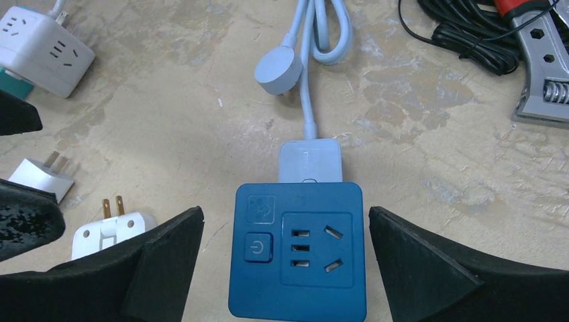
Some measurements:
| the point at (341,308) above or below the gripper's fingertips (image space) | below |
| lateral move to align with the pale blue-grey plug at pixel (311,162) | right by 1.6 cm |
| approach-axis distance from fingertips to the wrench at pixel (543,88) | 9.1 cm |
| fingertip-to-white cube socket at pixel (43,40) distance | 28.1 cm |
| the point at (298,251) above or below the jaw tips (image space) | below |
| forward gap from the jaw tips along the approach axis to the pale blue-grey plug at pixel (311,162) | 5.5 cm |
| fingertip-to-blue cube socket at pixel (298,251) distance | 2.6 cm |
